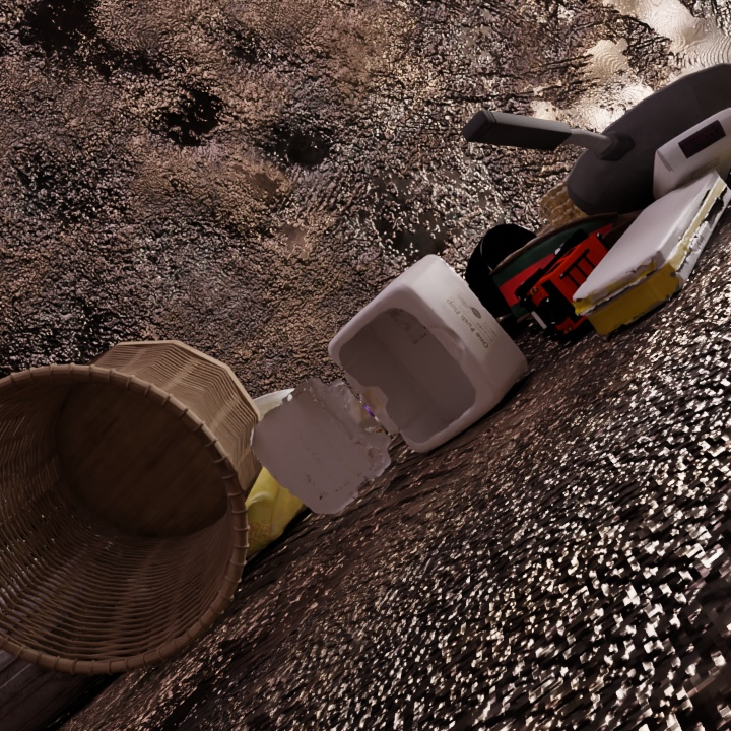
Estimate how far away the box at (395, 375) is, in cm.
64.6
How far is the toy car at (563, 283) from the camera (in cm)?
64.0
